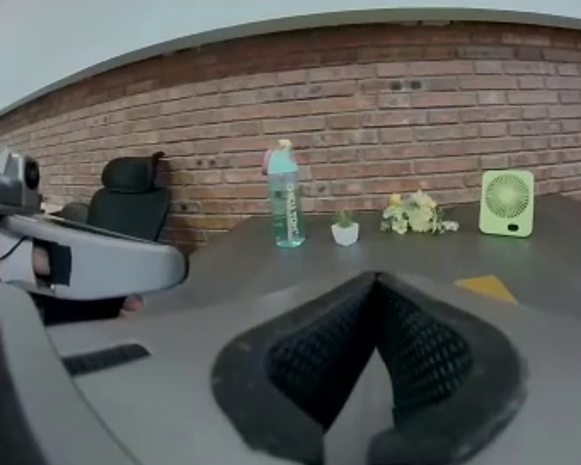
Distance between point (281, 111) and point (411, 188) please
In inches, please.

The direct distance between point (281, 111) and point (411, 188) works out to 21.2 inches.

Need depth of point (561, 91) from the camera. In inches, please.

Relative to the camera, point (561, 91) sits at a depth of 19.0 inches.

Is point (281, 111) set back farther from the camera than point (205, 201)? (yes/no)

No.

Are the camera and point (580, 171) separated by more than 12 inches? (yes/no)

Yes.

